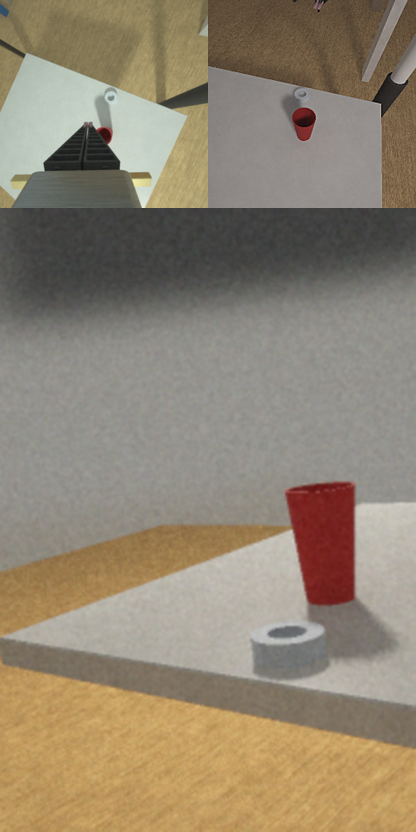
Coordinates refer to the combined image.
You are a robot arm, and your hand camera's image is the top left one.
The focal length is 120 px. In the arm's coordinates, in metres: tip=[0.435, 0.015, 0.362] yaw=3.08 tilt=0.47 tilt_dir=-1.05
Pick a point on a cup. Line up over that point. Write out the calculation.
Cup: pixel (106, 133)
Where the gripper would land: (114, 119)
Error right in the image ≈ -0.040 m
Error up in the image ≈ -0.068 m
Image right, in the arm's axes = (cos(yaw), sin(yaw)) = (cos(3.08), sin(3.08)) = (-0.998, 0.062)
Image up, in the arm's axes = (-sin(yaw), cos(yaw)) = (-0.062, -0.998)
Move = error right × image right + error up × image up = -0.040 × (-0.998, 0.062) + (-0.068) × (-0.062, -0.998) = (0.044, 0.065) m
New position = tip + move = (0.435, 0.015) + (0.044, 0.065) = (0.479, 0.080) m
Length of the move = √(0.044² + 0.065²) = 0.078 m
Already lined up (within 0.02 m)? 0.078 ≥ 0.02, so no
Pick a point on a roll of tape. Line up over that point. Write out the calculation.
Roll of tape: pixel (109, 94)
Where the gripper would land: (114, 119)
Error right in the image ≈ -0.019 m
Error up in the image ≈ 0.115 m
Image right, in the arm's axes = (cos(yaw), sin(yaw)) = (cos(3.08), sin(3.08)) = (-0.998, 0.062)
Image up, in the arm's axes = (-sin(yaw), cos(yaw)) = (-0.062, -0.998)
Move = error right × image right + error up × image up = -0.019 × (-0.998, 0.062) + 0.115 × (-0.062, -0.998) = (0.012, -0.116) m
New position = tip + move = (0.435, 0.015) + (0.012, -0.116) = (0.447, -0.101) m
Length of the move = √(0.012² + (-0.116)²) = 0.117 m
Already lined up (within 0.02 m)? 0.117 ≥ 0.02, so no
